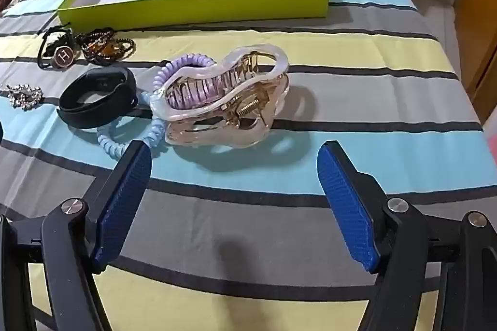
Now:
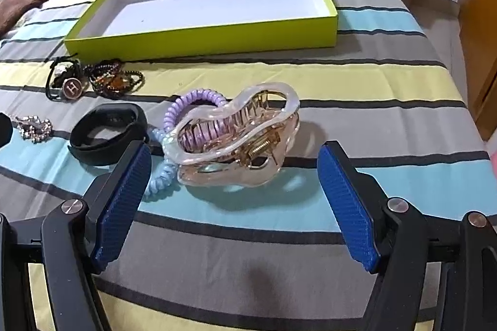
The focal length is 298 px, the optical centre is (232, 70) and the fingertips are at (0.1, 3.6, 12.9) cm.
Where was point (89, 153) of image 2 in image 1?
[77, 115]
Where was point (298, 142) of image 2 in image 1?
[288, 105]
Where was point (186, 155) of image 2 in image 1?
[173, 111]
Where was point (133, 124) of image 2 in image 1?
[122, 85]
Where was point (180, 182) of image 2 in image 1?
[168, 142]
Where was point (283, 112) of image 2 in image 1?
[273, 71]
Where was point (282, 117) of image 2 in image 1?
[271, 75]
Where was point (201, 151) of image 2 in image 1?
[189, 109]
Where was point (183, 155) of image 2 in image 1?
[170, 111]
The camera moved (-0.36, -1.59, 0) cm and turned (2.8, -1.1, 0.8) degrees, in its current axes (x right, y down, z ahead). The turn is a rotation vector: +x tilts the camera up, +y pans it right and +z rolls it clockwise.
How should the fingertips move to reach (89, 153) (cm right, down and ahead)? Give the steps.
Same point in image 1: (77, 115)
Lens distortion: too large to triangulate
Depth by eye ≈ 17.8 cm
Right of the camera ≈ -9.6 cm
Down from the camera ≈ 5.6 cm
From the fingertips = (right, down, depth) - fingertips = (-9.6, 5.6, 17.8) - (0.1, 3.6, 12.9) = (-9.7, 2.0, 4.9) cm
Would the fingertips close on that exact spot? no
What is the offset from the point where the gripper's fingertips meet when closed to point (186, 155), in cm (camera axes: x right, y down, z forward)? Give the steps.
Same point in image 1: (173, 111)
Lens distortion: too large to triangulate
Depth by eye ≈ 15.6 cm
Right of the camera ≈ -2.5 cm
Down from the camera ≈ 4.6 cm
From the fingertips = (right, down, depth) - fingertips = (-2.5, 4.6, 15.6) - (0.1, 3.6, 12.9) = (-2.6, 1.0, 2.7) cm
Would the fingertips close on that exact spot? no
